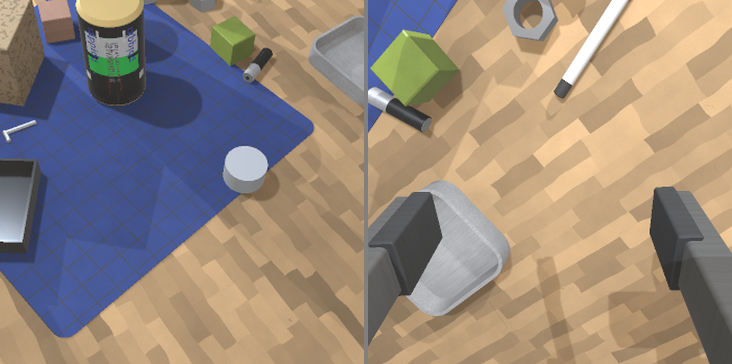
1. Give the depth of the pen near 610,15 relative to the camera.
about 20.9 cm
2. Tell me how far it is between the nut near 516,7 and the surface at 547,112.
about 7.8 cm
3. Depth to the battery near 398,108, please.
about 25.7 cm
